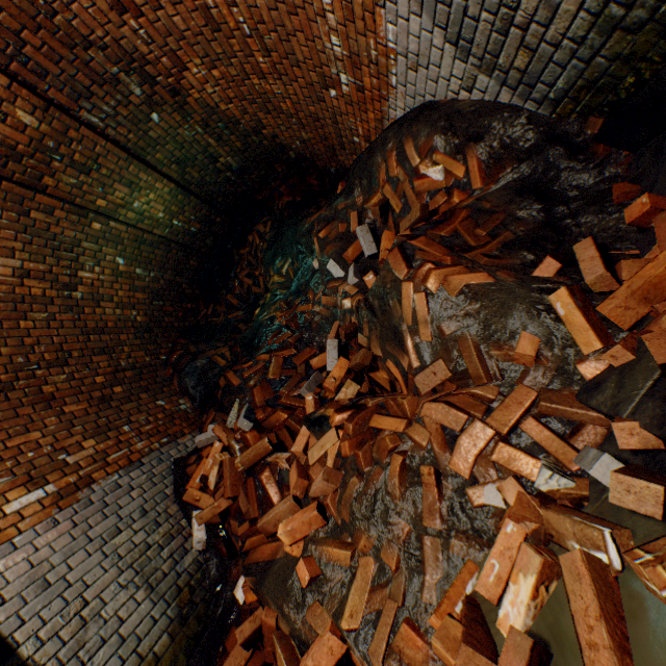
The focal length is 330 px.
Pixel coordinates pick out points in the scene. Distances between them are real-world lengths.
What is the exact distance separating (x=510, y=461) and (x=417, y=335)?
883 millimetres

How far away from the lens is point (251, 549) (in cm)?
232

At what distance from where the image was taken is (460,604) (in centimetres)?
144

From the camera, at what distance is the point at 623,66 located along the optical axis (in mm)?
1638

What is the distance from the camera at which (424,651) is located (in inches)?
55.7

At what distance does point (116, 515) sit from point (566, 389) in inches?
146

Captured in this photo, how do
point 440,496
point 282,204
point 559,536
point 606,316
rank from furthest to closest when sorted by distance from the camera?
1. point 282,204
2. point 440,496
3. point 606,316
4. point 559,536

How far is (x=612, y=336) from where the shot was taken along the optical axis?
4.85 ft

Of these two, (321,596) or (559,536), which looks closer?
(559,536)

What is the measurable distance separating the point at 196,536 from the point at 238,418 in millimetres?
983

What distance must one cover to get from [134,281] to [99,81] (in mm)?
2606

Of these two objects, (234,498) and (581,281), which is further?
(234,498)

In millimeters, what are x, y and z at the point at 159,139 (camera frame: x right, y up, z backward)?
(-2205, 2457, -4238)

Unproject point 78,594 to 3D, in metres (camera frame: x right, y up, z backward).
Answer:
(-1.85, -1.90, -2.42)

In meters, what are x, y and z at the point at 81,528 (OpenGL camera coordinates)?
(-2.11, -1.64, -2.79)

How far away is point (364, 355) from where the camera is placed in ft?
8.66

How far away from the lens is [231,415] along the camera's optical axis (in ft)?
10.5

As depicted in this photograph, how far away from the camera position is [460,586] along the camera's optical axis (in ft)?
4.89

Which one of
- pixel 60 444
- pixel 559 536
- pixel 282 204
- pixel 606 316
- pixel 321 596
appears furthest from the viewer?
pixel 282 204

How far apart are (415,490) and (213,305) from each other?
579 cm

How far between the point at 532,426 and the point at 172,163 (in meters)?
5.26

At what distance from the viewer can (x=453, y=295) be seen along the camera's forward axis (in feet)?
6.34

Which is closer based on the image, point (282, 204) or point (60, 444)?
point (60, 444)
